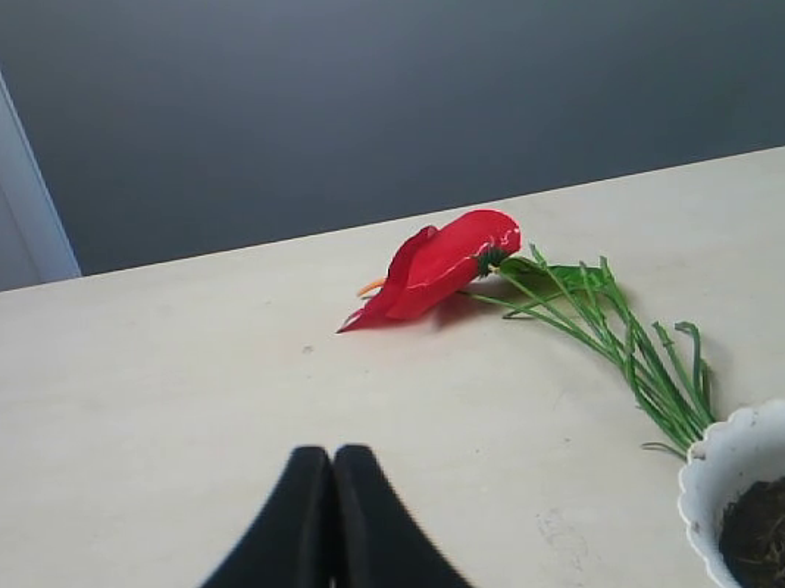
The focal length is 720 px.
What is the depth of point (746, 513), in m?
0.292
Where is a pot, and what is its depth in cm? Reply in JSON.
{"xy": [744, 466], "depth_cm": 29.7}
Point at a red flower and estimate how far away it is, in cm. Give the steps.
Position in the image: (444, 262)
Endpoints: (340, 328), (508, 215)
Size in pixels = √((508 - 340)² + (328 - 215)²) = 202 px
Physical size ≈ 15.7 cm
Distance from the camera = focal length × physical size / size in pixels = 720 × 15.7 / 202 = 56.0 cm
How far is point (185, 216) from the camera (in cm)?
107.9
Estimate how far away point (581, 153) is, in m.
1.074
